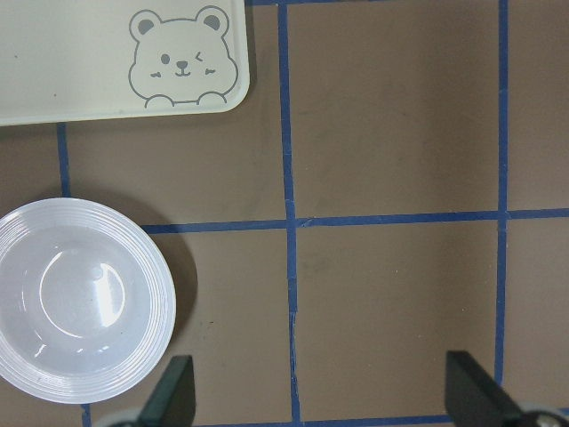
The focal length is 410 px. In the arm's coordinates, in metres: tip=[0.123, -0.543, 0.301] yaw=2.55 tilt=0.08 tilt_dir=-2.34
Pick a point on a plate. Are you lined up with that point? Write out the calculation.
Plate: pixel (87, 297)
Spot straight below the gripper: (294, 254)
Gap right in the picture ≈ -0.234 m
Gap up in the picture ≈ -0.043 m
Picture right, in the arm's axes = (cos(yaw), sin(yaw)) = (cos(2.55), sin(2.55)) = (-0.830, 0.558)
Picture up, in the arm's axes = (-sin(yaw), cos(yaw)) = (-0.558, -0.830)
Move = gap right × picture right + gap up × picture up = -0.234 × (-0.830, 0.558) + (-0.043) × (-0.558, -0.830) = (0.218, -0.095) m
Target = tip + move = (0.123, -0.543) + (0.218, -0.095) = (0.341, -0.638) m
Distance to move = √(0.218² + (-0.095)²) = 0.238 m
Lined up (within 0.02 m)? 0.238 ≥ 0.02, so no
